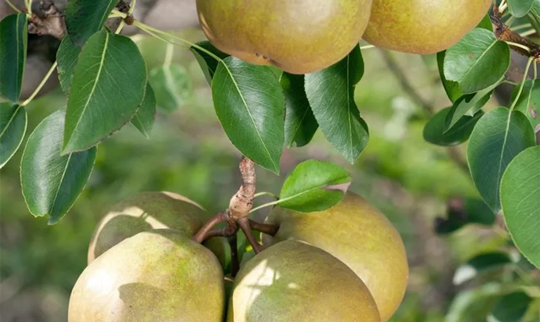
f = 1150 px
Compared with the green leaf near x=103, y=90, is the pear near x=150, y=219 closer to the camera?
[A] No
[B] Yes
A
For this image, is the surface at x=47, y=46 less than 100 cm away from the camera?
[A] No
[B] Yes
B
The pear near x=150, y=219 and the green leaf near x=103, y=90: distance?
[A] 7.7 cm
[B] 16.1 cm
B
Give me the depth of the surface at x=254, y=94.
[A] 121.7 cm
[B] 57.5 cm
B
